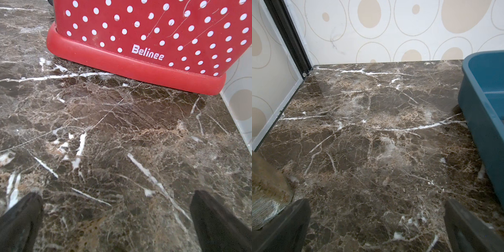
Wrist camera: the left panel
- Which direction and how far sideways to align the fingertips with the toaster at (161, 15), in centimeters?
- The arm's lateral step to align the jaws with the toaster at (161, 15) is 4.7 centimeters right.
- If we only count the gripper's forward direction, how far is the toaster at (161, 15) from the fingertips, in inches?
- Ignoring sideways offset, the toaster at (161, 15) is ahead of the fingertips along the tool axis by 5.4 inches.
